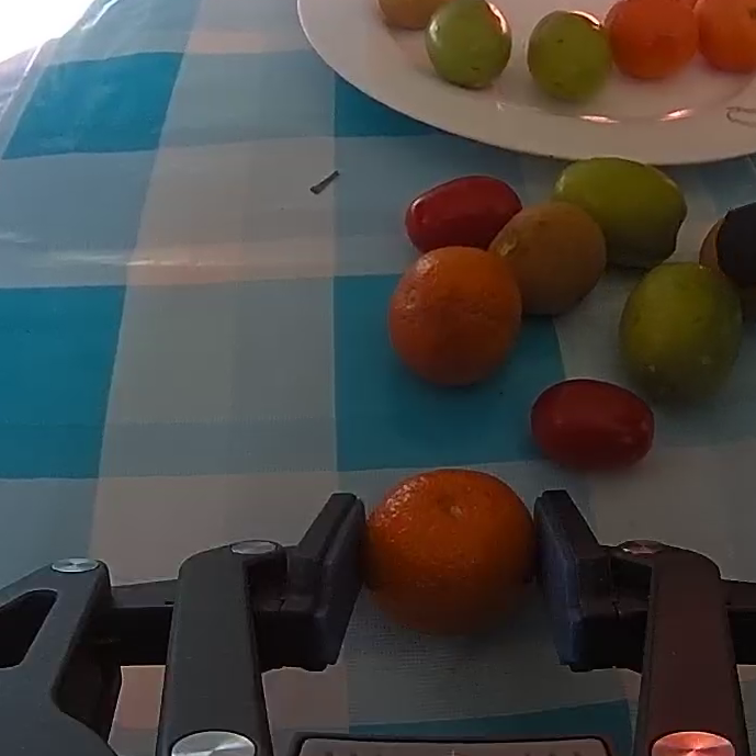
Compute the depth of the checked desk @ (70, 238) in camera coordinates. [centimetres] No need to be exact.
22 centimetres
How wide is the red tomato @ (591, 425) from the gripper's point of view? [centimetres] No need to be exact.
3 centimetres
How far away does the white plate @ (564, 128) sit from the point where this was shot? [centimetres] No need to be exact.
24 centimetres
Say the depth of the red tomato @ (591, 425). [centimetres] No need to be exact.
18 centimetres
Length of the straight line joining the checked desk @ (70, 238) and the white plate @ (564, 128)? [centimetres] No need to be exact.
15 centimetres
